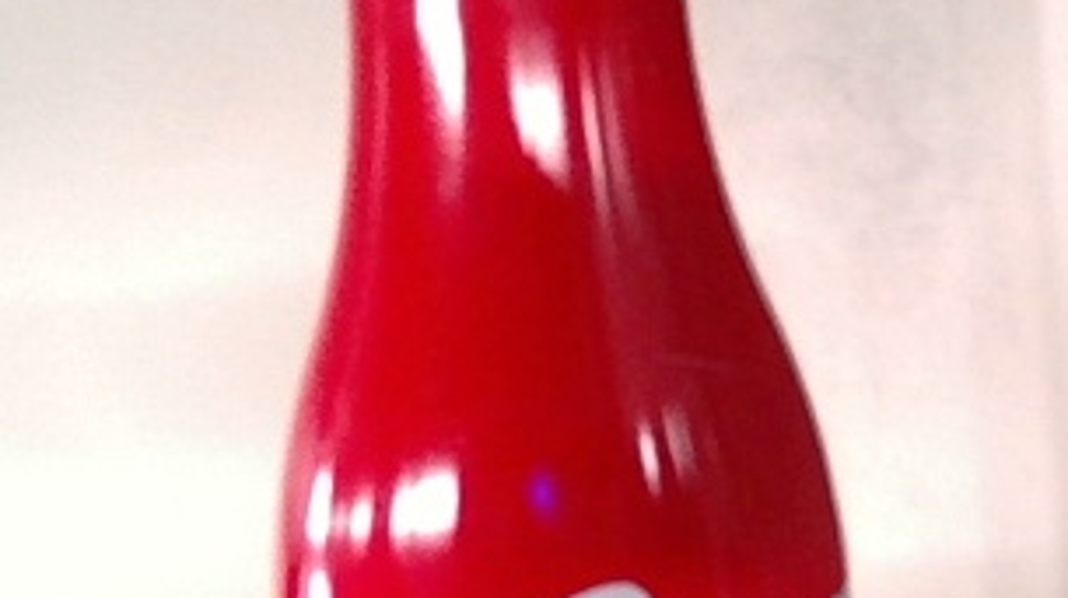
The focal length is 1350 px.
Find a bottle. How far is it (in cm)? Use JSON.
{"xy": [565, 585], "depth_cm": 9.6}
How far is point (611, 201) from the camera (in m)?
0.10
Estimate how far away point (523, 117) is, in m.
0.10
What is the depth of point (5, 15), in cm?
27.3
